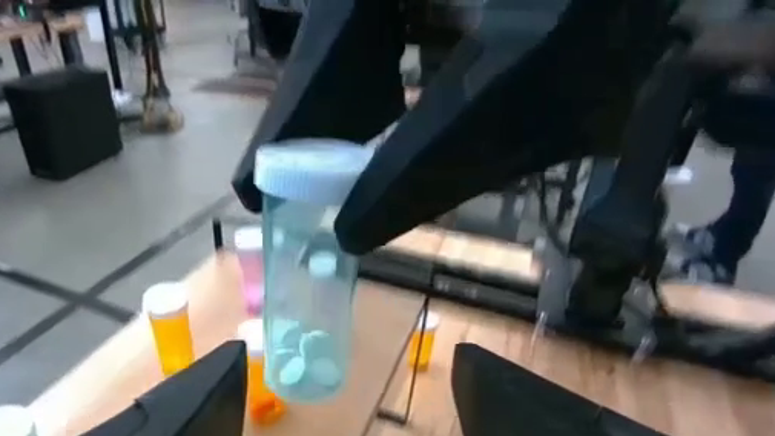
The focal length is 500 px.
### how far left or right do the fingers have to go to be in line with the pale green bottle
Left by 1.1 centimetres.

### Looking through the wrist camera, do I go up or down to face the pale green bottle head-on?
Up.

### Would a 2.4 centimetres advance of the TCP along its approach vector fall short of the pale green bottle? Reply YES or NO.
NO.

